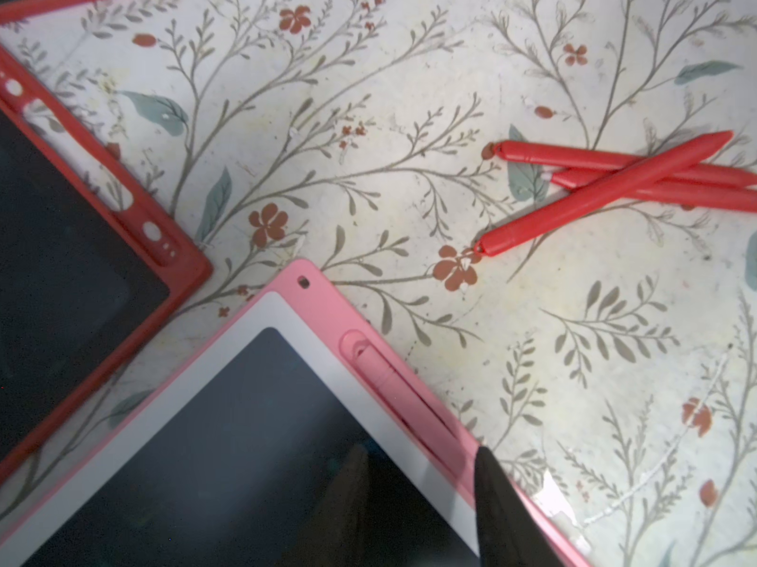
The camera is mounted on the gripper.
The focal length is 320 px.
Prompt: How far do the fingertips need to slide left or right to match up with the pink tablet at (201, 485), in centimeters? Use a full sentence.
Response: To line the gripper up with the pink tablet at (201, 485), it needs to move 7.0 centimeters to the left.

